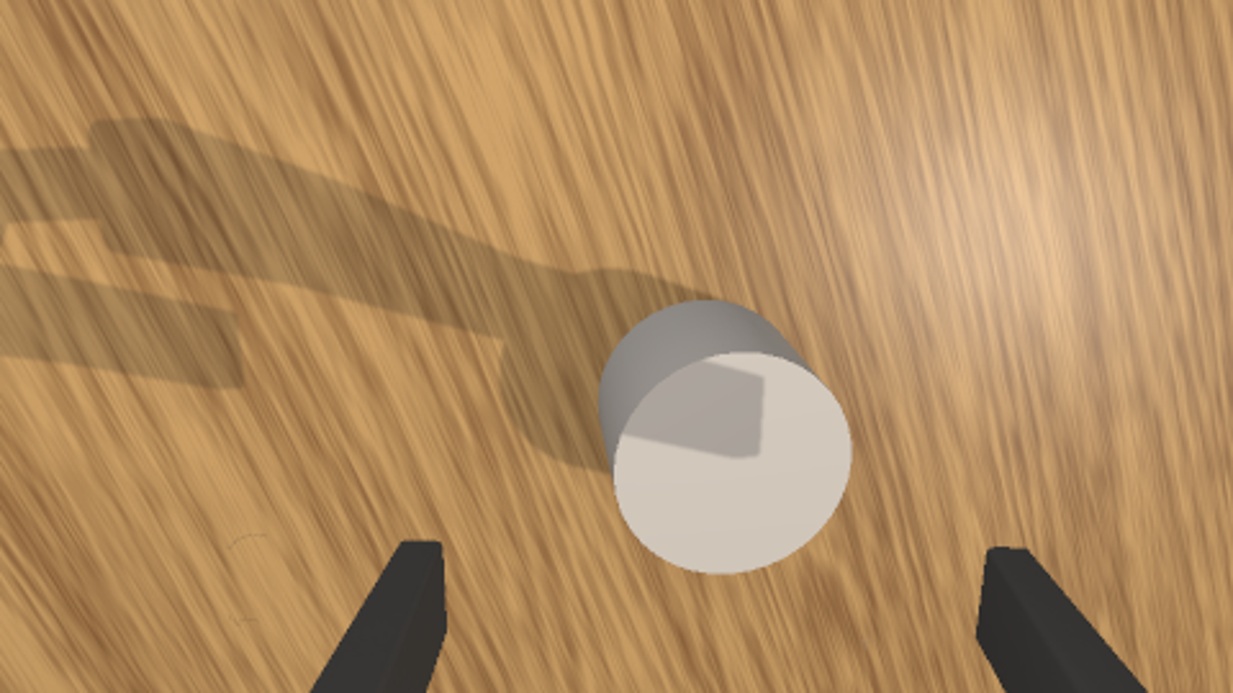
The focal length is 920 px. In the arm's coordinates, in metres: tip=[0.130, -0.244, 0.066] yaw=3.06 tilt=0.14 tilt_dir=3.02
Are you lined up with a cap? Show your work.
Cap: pixel (720, 437)
Going straight down, the gripper lands at: (670, 468)
Error right in the picture ≈ 0.010 m
Error up in the picture ≈ 0.005 m
Picture right, in the arm's axes = (cos(yaw), sin(yaw)) = (cos(3.06), sin(3.06)) = (-0.997, 0.082)
Picture up, in the arm's axes = (-sin(yaw), cos(yaw)) = (-0.082, -0.997)
Move = error right × picture right + error up × picture up = 0.010 × (-0.997, 0.082) + 0.005 × (-0.082, -0.997) = (-0.010, -0.004) m
New position = tip + move = (0.130, -0.244) + (-0.010, -0.004) = (0.120, -0.248) m
Length of the move = √((-0.010)² + (-0.004)²) = 0.011 m
Lined up (within 0.02 m)? 0.011 < 0.02, so yes
